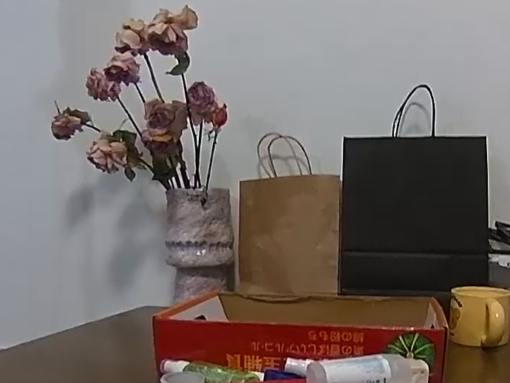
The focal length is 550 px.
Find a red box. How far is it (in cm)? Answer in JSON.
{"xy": [245, 332], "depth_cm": 60.6}
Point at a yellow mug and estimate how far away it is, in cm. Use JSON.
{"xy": [480, 312], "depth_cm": 74.7}
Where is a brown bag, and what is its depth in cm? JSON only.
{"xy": [287, 252], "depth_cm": 101.7}
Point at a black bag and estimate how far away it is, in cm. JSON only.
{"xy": [414, 225], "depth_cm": 89.9}
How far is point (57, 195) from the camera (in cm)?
126.2
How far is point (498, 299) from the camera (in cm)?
74.0
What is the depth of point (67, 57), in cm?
122.1
